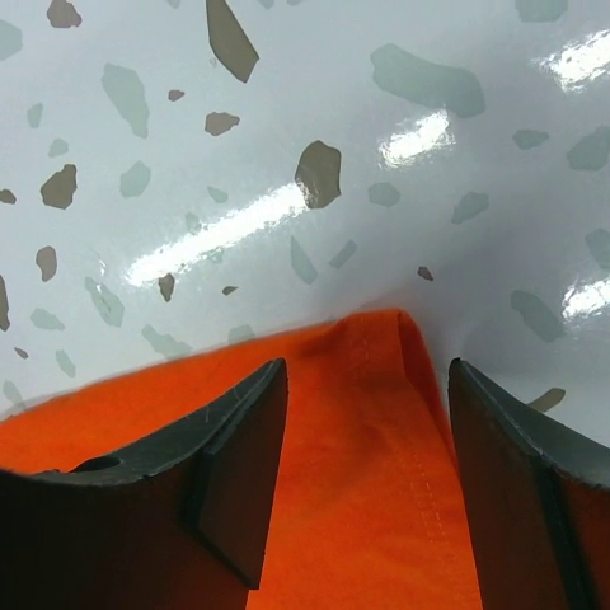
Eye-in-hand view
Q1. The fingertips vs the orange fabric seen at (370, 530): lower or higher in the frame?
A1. higher

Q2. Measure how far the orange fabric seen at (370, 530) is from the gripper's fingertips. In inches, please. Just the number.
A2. 2.8

